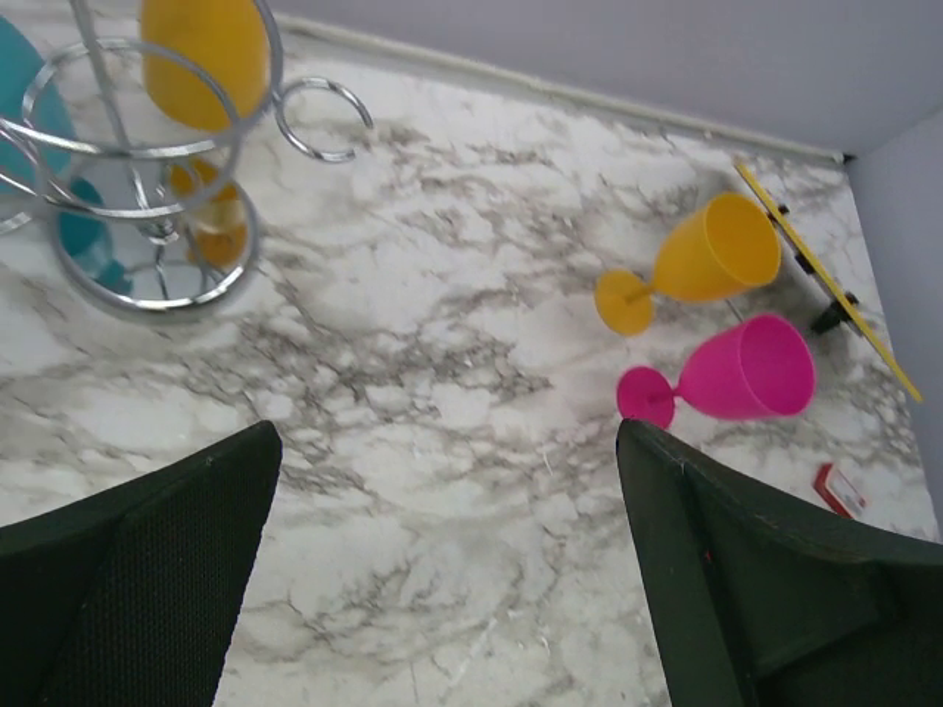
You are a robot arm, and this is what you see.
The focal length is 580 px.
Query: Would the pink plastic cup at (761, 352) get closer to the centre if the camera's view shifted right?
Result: yes
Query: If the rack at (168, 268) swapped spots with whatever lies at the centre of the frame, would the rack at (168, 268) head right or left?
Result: right
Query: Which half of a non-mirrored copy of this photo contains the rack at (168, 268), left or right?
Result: left
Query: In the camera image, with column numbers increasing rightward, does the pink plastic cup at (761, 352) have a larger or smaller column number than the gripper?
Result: larger
